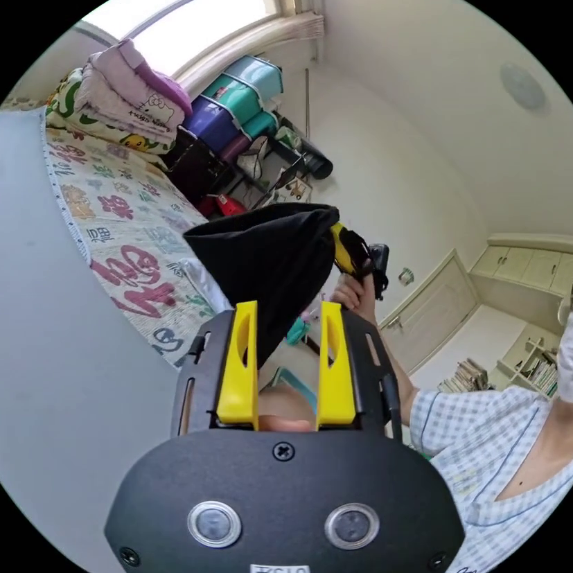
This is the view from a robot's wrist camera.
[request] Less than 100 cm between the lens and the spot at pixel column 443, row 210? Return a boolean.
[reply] False
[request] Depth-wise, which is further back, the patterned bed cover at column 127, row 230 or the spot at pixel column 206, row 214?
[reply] The spot at pixel column 206, row 214.
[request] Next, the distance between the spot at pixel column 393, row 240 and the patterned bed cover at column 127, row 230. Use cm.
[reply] Approx. 272 cm.
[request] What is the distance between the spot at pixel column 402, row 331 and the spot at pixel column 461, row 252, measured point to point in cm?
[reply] Approx. 156 cm.
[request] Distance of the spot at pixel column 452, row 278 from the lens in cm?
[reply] Approx. 230 cm.
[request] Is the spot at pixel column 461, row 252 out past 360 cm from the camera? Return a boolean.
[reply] False
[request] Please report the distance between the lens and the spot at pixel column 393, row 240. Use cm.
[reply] Approx. 234 cm.
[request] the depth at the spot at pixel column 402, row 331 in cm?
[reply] Approx. 255 cm.
